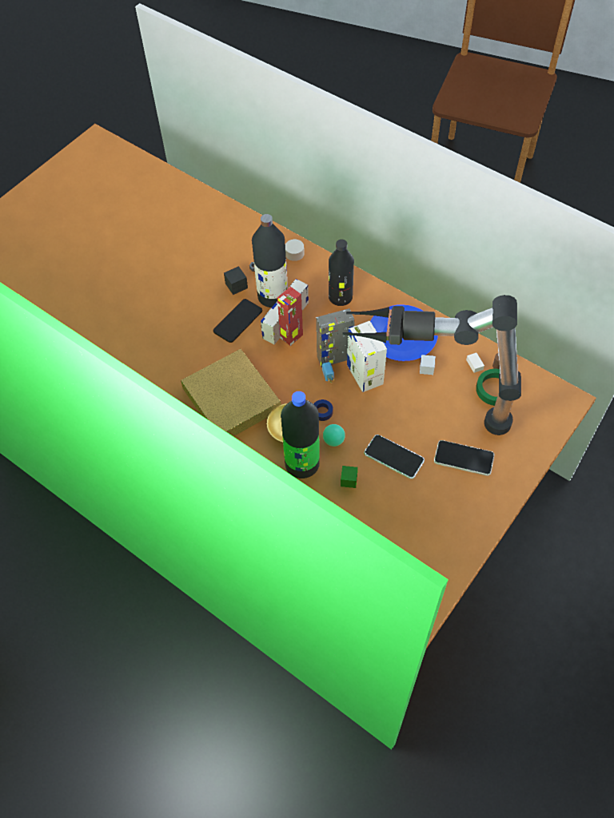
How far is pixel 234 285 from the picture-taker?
8.134 feet

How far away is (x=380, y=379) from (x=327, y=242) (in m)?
0.922

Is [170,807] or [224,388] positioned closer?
[224,388]

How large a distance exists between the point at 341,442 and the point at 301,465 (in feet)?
0.469

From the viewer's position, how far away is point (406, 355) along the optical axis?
2371 millimetres

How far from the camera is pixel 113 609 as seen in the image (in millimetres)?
2968

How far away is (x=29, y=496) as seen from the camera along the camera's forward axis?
3.202 meters

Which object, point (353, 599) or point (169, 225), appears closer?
point (353, 599)

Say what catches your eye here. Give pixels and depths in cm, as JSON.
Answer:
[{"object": "cube", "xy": [427, 364], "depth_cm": 232.3}, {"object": "phone", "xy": [237, 320], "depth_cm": 244.9}]

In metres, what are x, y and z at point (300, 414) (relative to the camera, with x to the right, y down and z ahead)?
(-0.015, 0.014, 1.972)

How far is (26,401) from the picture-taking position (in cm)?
243.8

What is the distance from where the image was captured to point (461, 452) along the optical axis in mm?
2212

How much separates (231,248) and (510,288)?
0.850 m

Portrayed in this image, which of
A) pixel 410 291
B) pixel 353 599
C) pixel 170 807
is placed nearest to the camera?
pixel 353 599

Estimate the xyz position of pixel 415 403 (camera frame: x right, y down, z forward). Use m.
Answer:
(0.286, -0.016, 2.303)

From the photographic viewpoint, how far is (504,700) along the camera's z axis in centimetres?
278.3

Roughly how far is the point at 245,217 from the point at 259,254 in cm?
41.2

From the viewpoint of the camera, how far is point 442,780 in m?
2.663
